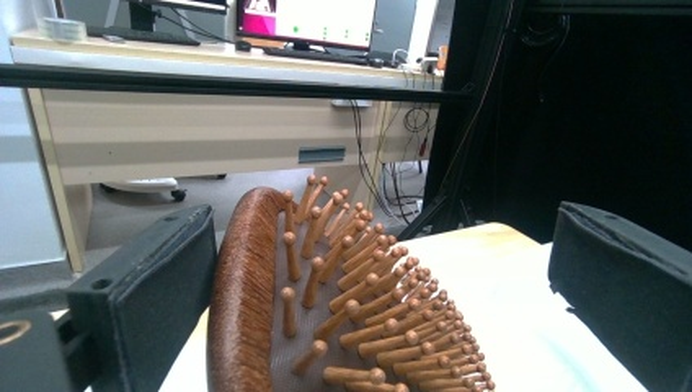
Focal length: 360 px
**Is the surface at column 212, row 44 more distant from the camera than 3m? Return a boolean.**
false

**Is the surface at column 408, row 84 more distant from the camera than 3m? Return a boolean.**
false

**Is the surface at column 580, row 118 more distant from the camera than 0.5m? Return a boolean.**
true

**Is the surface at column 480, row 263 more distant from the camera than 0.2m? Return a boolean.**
true

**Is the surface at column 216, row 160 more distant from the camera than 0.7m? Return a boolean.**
true

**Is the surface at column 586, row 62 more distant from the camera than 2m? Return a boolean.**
false

